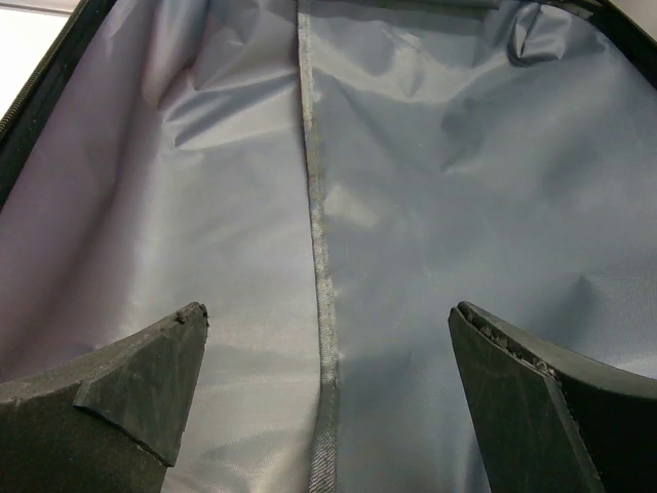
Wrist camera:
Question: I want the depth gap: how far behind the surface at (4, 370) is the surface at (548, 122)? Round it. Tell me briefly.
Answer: That's about 14cm.

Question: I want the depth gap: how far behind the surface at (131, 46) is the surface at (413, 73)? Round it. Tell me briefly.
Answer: That's about 8cm.

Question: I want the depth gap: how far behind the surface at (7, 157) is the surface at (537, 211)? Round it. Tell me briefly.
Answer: That's about 11cm.

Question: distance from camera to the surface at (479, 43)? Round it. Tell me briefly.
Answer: Looks like 38cm.

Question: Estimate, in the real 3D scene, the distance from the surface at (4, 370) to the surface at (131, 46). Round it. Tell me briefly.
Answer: Looks like 23cm.

